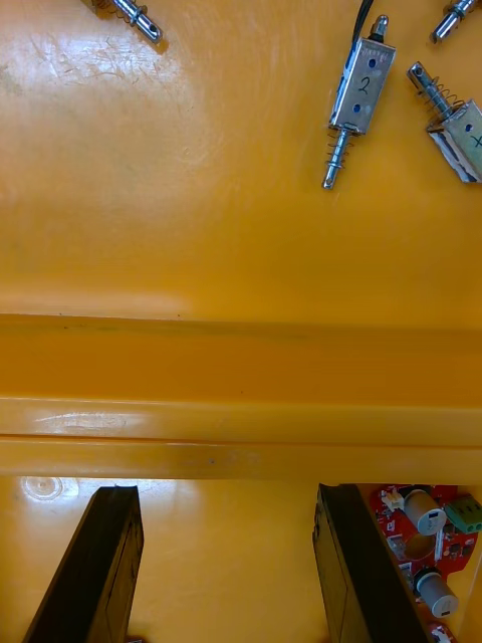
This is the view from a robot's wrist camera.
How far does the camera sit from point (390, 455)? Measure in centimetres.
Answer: The depth is 13.4 centimetres.
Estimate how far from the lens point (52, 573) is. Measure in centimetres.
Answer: Its depth is about 23.1 centimetres.
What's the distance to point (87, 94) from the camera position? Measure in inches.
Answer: Close to 6.2 inches.
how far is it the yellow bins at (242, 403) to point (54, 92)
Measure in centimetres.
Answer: Around 14.2 centimetres, point to point.
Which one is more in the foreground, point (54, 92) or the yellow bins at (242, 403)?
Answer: The yellow bins at (242, 403) is closest.
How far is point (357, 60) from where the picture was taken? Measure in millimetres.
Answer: About 141 millimetres from the camera.
